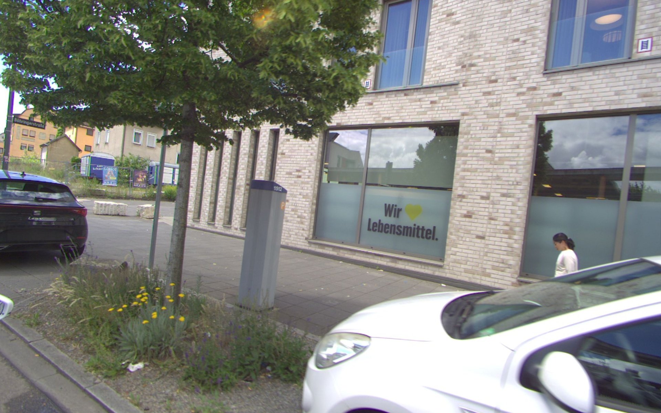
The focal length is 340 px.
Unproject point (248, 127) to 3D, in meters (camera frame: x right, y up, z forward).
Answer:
(-1.29, 1.31, 5.25)

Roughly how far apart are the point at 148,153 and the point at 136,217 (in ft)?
93.7

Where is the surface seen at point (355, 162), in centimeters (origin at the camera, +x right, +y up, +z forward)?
(69, 147, 978)

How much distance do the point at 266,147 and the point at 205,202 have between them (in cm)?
346

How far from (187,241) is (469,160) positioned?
631 cm

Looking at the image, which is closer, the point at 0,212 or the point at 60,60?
the point at 60,60

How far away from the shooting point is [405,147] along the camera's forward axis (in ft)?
29.7

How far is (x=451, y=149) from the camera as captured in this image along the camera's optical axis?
8.36 m

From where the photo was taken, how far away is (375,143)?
9.53 metres

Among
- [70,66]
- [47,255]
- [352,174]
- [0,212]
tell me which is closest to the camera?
[70,66]

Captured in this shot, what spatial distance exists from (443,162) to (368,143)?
2031 mm

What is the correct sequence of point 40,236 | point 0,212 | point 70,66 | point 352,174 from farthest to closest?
point 352,174
point 40,236
point 0,212
point 70,66

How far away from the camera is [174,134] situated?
348cm

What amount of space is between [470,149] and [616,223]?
2989 mm

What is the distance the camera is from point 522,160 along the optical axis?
23.0ft

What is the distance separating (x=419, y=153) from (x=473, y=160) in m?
1.56

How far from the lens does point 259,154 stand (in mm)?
11213

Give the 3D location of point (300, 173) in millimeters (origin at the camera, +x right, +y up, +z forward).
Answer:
(-971, 1210, 10258)

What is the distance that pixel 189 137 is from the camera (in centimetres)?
359

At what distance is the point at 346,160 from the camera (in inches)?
392

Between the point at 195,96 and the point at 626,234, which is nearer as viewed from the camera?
the point at 195,96

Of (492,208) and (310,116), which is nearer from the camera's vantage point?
(310,116)

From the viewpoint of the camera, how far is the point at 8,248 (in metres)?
5.08
